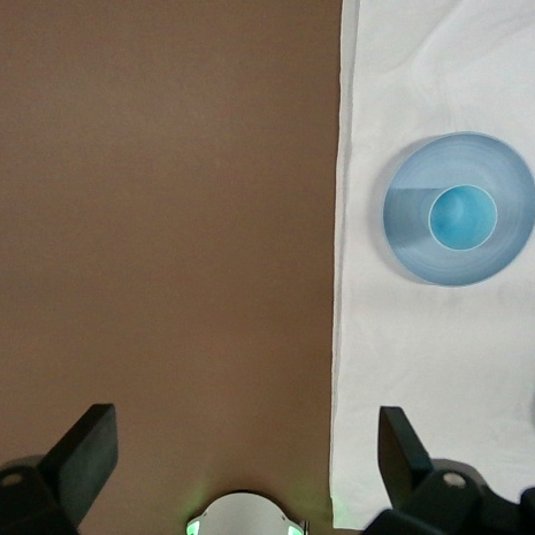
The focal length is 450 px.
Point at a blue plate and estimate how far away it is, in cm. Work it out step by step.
Position in the image: (476, 160)
Opposite edges: (404, 264), (516, 152)
Size in pixels = √((516 − 404)² + (264 − 152)²) = 158 px
Physical size ≈ 19.9 cm
Depth = focal length × physical size / size in pixels = 450 × 19.9 / 158 = 56.7 cm
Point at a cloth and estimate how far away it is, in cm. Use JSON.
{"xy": [530, 66], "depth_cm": 54.4}
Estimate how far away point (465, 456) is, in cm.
66.2
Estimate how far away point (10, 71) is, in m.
0.569
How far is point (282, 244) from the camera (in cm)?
60.7
